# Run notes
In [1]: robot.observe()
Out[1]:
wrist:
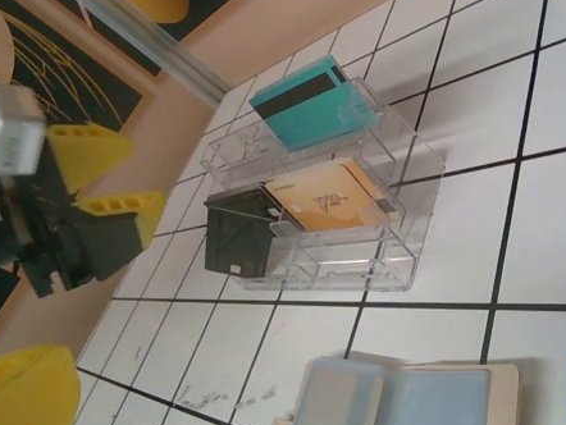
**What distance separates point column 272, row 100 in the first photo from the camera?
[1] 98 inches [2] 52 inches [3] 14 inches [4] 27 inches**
3

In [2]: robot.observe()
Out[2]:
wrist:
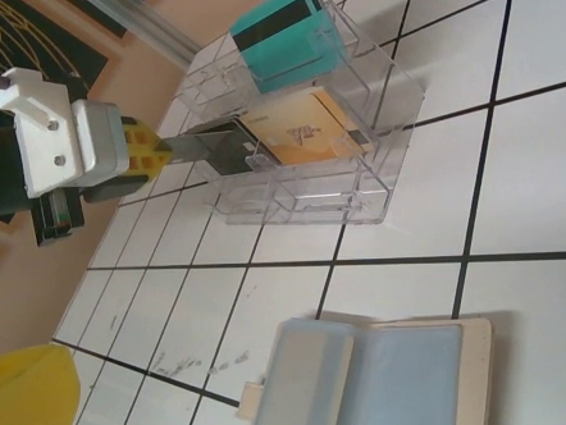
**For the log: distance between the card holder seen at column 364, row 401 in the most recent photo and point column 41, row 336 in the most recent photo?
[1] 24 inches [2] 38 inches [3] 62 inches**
1

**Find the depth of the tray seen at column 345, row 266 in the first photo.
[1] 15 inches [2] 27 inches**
1

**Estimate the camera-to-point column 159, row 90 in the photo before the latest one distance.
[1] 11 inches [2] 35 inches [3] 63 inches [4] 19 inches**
2

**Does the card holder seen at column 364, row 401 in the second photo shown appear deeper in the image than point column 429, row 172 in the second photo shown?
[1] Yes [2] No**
2

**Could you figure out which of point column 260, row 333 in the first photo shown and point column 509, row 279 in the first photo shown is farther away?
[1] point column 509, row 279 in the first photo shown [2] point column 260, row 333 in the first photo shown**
2

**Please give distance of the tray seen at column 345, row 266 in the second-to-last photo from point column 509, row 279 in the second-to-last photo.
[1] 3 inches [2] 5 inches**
2

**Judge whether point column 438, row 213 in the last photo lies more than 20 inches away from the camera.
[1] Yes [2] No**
2

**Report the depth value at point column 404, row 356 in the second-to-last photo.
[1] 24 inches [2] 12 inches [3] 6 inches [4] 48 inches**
2

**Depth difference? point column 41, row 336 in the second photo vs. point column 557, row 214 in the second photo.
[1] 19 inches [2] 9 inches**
1

